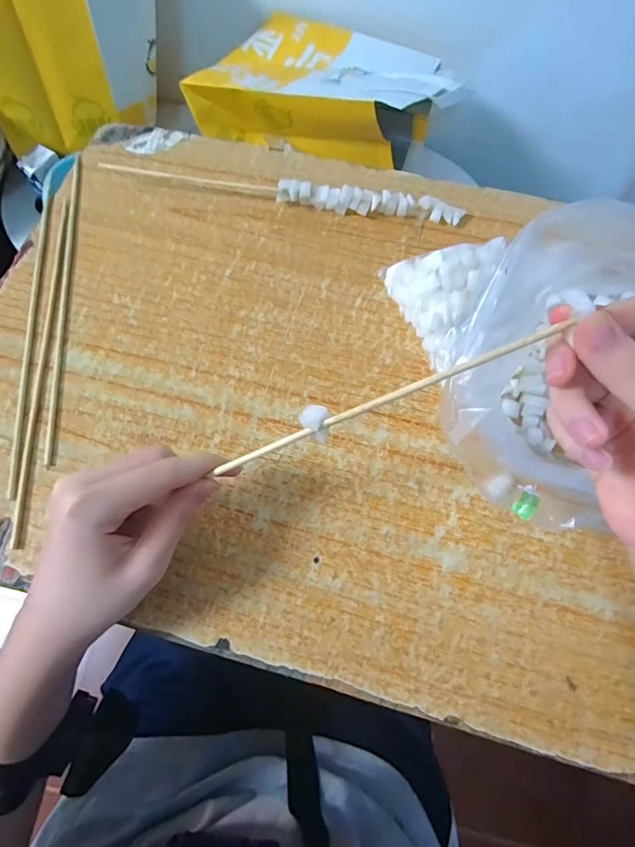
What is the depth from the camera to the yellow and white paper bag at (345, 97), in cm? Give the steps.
Edges: (198, 128), (474, 181)
True span across the line of sight ~ 44.9 cm
Span in the image = sqrt((474 - 198)**2 + (181 - 128)**2) = 281 px
Focal length ~ 440 px
Depth = focal length * true span / span in the image = 440 * 44.9 / 281 = 70.3 cm
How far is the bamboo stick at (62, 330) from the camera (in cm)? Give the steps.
Edges: (79, 155), (48, 468)
True span across the line of sight ~ 24.7 cm
Span in the image = sqrt((79 - 48)**2 + (468 - 155)**2) = 315 px
Depth = focal length * true span / span in the image = 440 * 24.7 / 315 = 34.5 cm
